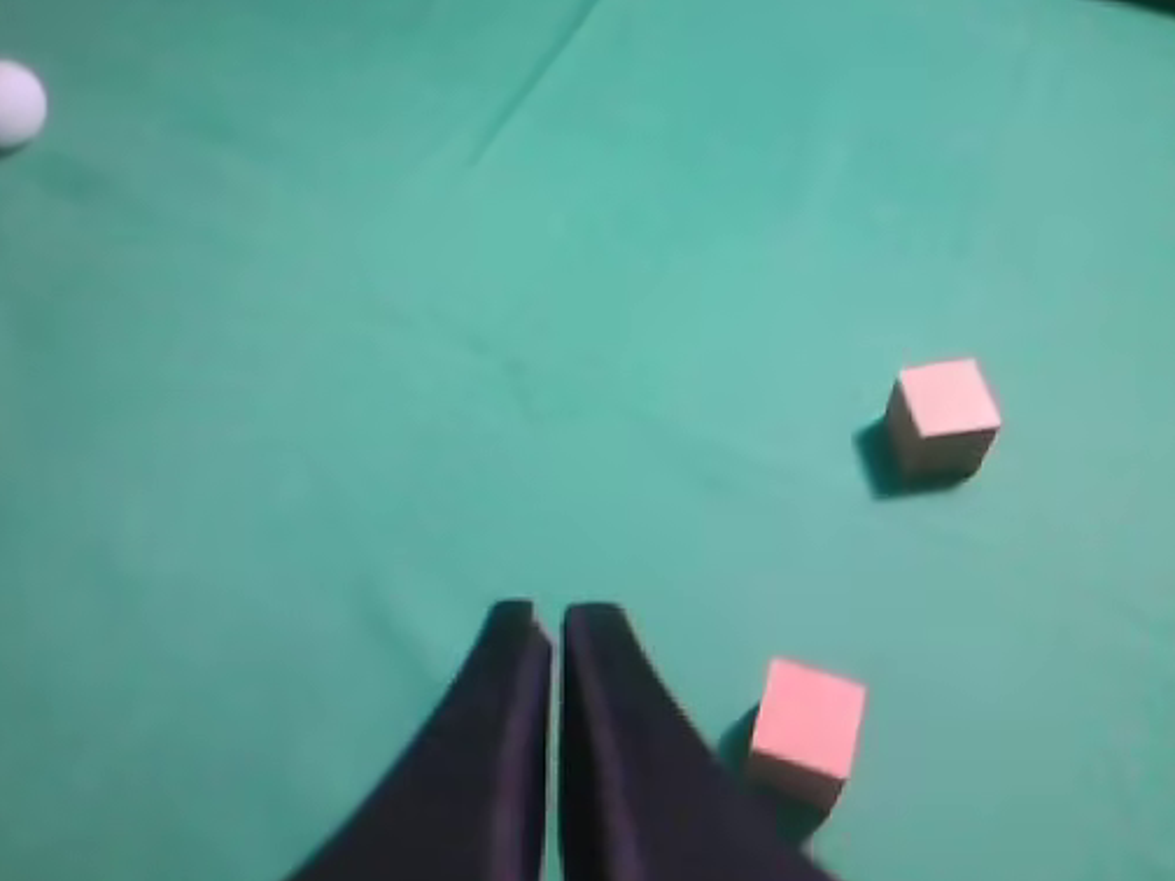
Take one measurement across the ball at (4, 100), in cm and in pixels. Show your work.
True span ≈ 4.2 cm
Opposite edges: (4, 61), (4, 147)
Span in pixels = 147 - 61 = 86 px
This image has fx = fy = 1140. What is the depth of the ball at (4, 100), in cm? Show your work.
Depth = focal length * true span / span in pixels = 1140 * 4.2 / 86 = 55.7 cm
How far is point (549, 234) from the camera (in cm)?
54.2
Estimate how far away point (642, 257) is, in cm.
53.1
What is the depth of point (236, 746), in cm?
39.2
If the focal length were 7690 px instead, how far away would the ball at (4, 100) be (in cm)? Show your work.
Depth = focal length * true span / span in pixels = 7690 * 4.2 / 86 = 375.6 cm
